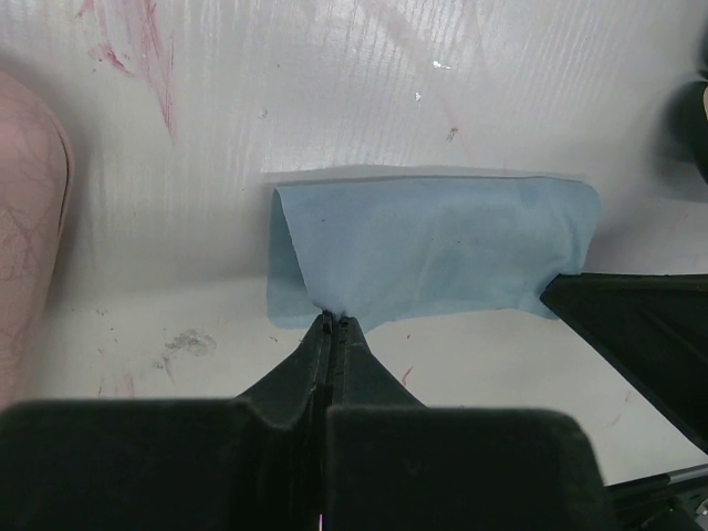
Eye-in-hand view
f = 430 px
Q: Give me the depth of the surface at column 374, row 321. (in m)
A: I'd say 0.170 m.
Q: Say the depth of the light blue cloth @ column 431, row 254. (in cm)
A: That's 16.8 cm.
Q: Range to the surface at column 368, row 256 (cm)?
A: Roughly 15.2 cm.
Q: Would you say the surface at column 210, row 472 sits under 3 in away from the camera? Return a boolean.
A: true
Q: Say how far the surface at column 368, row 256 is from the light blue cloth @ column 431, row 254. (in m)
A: Around 0.030 m.
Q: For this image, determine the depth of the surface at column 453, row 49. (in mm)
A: Its depth is about 148 mm.
